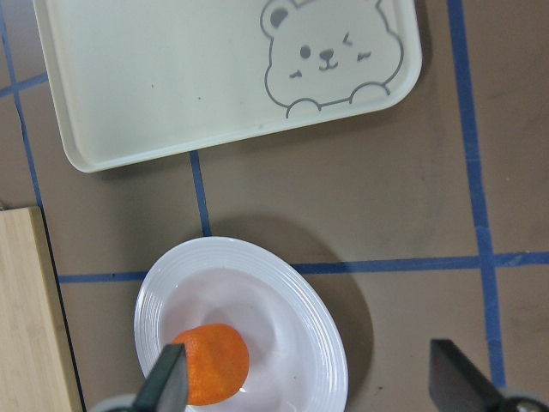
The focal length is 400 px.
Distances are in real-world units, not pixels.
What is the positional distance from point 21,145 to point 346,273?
16.67 inches

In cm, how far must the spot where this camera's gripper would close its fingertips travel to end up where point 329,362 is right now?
19.1

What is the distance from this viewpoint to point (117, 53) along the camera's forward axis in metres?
0.408

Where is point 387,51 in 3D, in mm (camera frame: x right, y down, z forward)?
(84, -117, 304)

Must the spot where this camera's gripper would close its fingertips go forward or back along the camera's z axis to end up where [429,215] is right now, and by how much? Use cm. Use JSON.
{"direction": "forward", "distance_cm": 15.0}

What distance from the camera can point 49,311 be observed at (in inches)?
19.63

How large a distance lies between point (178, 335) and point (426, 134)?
0.918 ft

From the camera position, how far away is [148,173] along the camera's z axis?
0.416m

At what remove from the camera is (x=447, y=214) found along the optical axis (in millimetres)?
305

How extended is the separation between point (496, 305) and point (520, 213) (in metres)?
0.072

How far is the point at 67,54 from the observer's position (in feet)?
1.428

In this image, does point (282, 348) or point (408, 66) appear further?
point (282, 348)

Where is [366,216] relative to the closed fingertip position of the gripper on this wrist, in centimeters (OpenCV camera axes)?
(6.3, -4.9, 17.0)

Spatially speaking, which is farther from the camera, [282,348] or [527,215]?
[282,348]

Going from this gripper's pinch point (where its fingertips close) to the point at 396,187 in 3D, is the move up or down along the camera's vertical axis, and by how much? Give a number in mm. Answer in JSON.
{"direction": "up", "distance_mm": 72}

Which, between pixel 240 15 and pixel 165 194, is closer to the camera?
pixel 240 15

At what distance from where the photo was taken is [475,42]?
281 millimetres

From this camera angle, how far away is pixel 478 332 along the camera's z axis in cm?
30.8

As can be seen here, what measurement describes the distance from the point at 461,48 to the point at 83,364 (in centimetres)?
53.7

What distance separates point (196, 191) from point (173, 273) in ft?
0.270

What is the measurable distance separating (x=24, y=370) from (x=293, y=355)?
40.4 centimetres

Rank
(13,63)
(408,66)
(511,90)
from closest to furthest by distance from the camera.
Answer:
(511,90)
(408,66)
(13,63)

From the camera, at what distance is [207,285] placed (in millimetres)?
387

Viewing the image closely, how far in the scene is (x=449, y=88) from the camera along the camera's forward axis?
0.957 feet

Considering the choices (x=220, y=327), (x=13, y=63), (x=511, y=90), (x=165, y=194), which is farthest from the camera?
(x=13, y=63)

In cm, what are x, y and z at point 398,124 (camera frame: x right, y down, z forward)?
(9.5, -6.3, 31.0)

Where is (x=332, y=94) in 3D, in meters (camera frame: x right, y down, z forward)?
(0.046, -0.091, 0.325)
